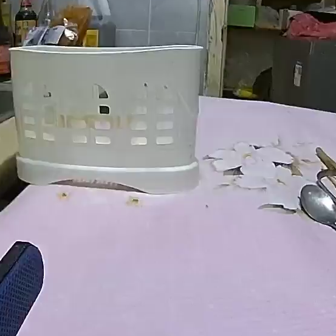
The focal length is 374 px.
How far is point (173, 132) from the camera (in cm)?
33.2
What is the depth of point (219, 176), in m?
0.38
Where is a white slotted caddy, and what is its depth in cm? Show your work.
Location: (106, 118)
Opposite edges: (106, 48), (108, 183)
Span in pixels = √((108 − 106)² + (183 − 48)²) = 135 px
Physical span ≈ 12.0 cm
Depth = focal length × physical span / span in pixels = 374 × 12.0 / 135 = 33.2 cm
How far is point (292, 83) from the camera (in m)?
1.51
